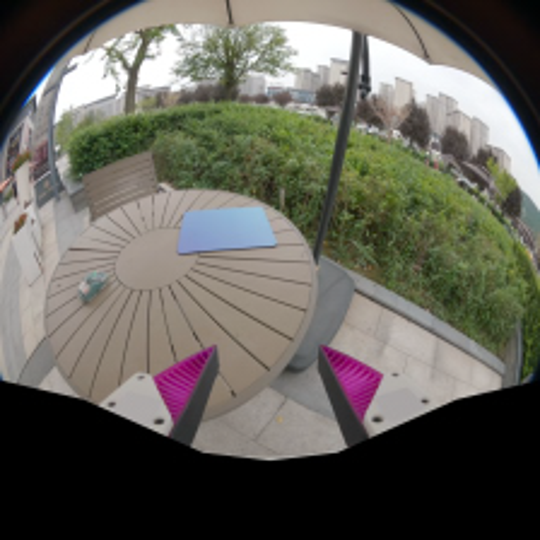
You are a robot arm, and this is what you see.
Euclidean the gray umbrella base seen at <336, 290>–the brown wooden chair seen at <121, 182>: 152.2 centimeters.
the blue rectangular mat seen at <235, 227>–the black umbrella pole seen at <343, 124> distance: 64.5 centimeters.
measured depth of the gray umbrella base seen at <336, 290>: 133.7 centimeters.
